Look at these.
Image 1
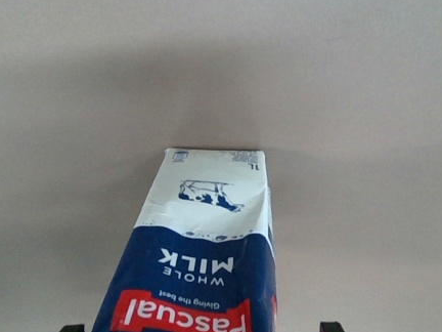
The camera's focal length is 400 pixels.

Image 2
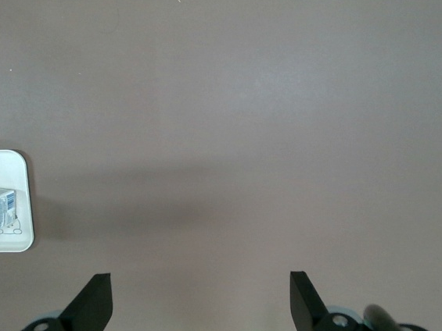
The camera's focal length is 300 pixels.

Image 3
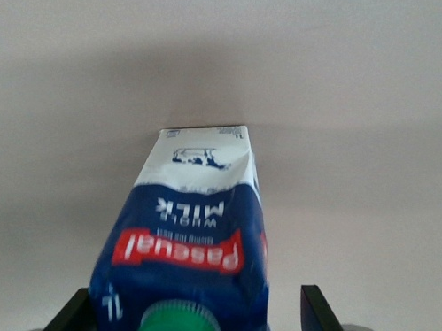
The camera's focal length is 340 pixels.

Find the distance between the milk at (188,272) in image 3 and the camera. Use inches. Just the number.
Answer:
5.2
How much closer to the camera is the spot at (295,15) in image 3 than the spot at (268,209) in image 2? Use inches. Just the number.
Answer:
14.6
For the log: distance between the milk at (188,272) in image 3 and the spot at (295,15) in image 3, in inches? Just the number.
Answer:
8.1
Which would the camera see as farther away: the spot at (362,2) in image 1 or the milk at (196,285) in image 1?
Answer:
spot at (362,2) in image 1
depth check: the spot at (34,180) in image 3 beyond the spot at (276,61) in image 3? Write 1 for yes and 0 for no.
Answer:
1
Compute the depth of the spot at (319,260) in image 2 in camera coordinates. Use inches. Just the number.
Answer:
25.1
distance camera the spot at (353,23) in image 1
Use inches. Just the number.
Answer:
10.4
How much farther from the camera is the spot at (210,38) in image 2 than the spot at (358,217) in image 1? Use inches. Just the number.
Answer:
10.2
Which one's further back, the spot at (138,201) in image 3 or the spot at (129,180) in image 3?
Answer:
spot at (129,180) in image 3
